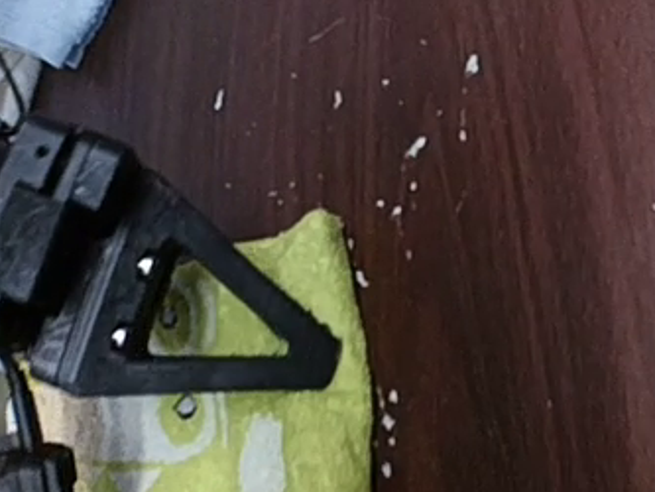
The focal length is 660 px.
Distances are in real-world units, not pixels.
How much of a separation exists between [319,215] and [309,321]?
41 millimetres

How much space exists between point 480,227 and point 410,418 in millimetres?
62

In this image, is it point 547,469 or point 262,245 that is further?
point 262,245

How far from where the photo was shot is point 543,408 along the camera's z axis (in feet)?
0.568

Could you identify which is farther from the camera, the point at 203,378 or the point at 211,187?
the point at 211,187

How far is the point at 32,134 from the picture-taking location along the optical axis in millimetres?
156

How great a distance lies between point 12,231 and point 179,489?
123 millimetres

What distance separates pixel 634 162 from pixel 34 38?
1.076 feet

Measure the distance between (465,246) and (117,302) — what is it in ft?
0.338

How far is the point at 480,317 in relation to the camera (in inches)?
7.48

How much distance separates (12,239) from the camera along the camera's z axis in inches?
6.07

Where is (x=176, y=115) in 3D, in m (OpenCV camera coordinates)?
(-0.070, -0.059, 0.295)

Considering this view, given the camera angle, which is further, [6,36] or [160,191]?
[6,36]

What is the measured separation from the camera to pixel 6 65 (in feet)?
1.263

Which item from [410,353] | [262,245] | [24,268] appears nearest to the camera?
[24,268]

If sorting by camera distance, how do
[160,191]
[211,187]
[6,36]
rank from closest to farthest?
[160,191] → [211,187] → [6,36]

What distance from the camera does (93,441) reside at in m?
0.265

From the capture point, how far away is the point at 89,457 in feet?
0.868

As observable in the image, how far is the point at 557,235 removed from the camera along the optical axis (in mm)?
181

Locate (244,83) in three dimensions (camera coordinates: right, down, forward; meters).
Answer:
(-0.035, -0.068, 0.272)

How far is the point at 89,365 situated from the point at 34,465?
0.040 metres

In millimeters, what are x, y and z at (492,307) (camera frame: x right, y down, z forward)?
(48, 18, 188)

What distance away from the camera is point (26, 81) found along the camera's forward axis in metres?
0.385
